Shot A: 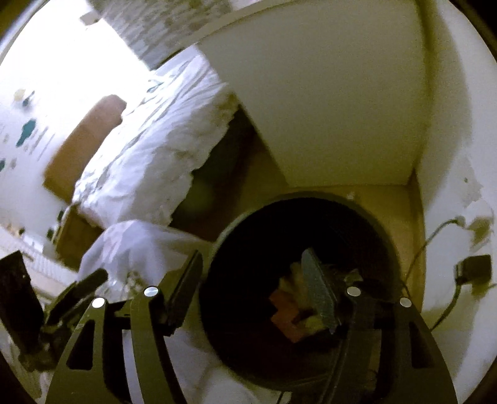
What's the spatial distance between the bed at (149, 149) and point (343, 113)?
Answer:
709 mm.
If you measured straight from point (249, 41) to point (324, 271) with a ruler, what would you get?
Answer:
504 mm.
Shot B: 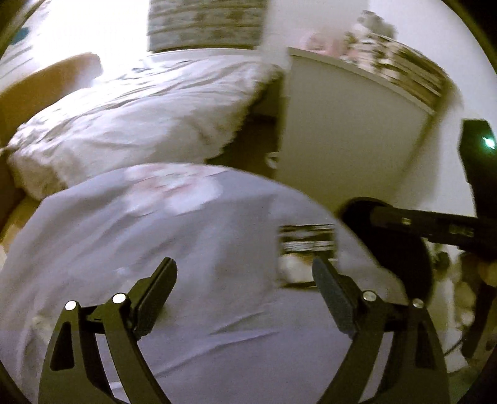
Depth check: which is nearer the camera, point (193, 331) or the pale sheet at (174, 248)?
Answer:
Point (193, 331).
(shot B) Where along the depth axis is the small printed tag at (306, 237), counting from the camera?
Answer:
190 mm.
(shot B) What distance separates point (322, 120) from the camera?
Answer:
584 mm.
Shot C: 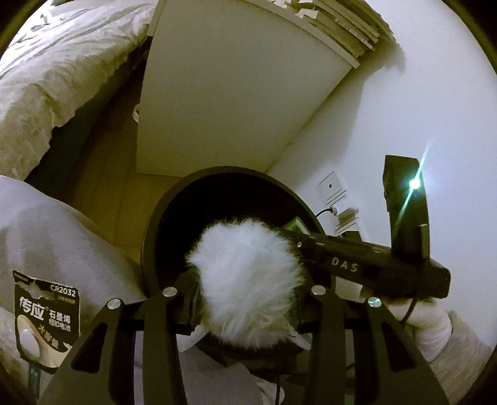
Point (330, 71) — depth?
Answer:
440 mm.
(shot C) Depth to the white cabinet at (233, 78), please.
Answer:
453 mm.
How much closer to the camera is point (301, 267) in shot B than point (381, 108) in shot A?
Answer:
222 mm.
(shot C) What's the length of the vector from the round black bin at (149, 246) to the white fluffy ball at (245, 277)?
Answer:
131 mm.
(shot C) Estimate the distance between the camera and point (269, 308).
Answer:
79 mm.
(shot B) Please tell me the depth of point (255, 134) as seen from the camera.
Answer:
1526 mm.
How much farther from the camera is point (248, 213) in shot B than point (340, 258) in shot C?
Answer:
87 mm.
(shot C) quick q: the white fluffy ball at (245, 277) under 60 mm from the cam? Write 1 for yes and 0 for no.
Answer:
0
